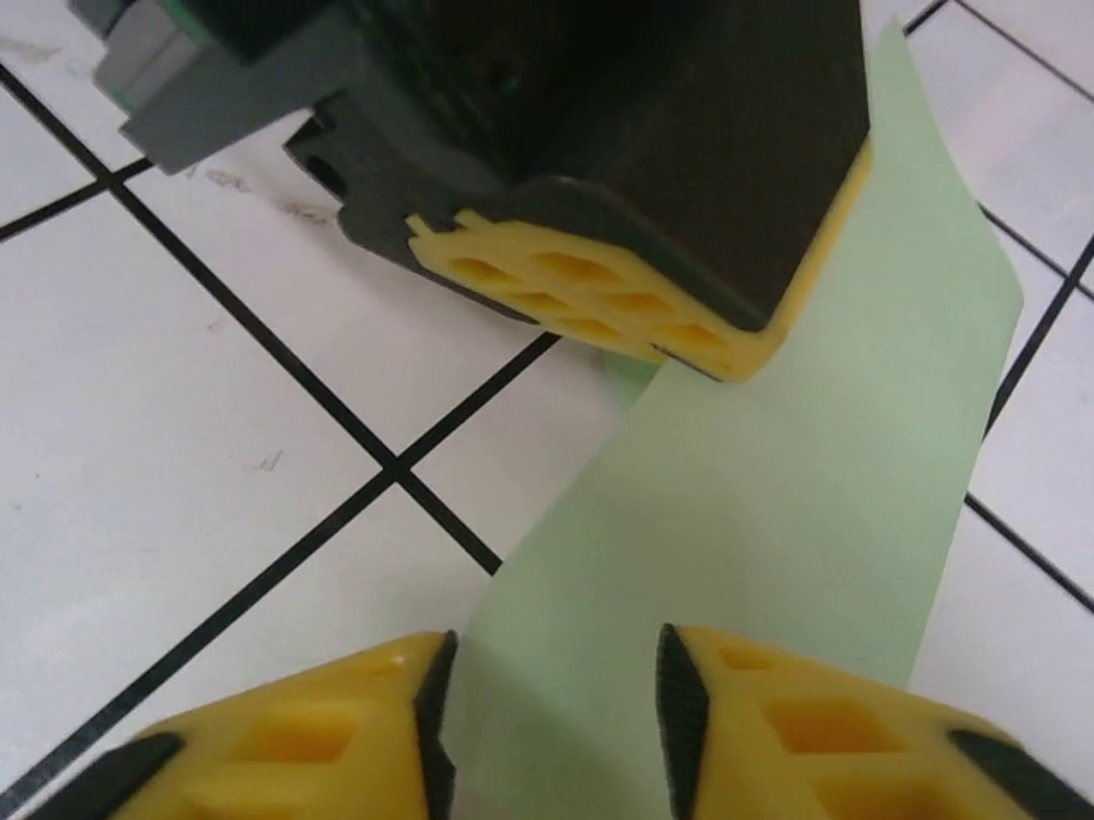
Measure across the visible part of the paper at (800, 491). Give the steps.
True size ≈ 8.5 cm
Endpoints: (651, 385), (936, 589)
Size in pixels = sqrt((936 - 651)^2 + (589 - 385)^2) = 350 px
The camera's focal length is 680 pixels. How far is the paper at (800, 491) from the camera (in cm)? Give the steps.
Distance = focal length * true size / size in pixels = 680 * 8.5 / 350 = 16.5 cm
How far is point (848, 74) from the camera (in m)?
0.084
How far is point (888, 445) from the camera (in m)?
0.176
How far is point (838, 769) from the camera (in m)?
0.058
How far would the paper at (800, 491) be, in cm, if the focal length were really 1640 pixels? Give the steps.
Distance = focal length * true size / size in pixels = 1640 * 8.5 / 350 = 39.8 cm
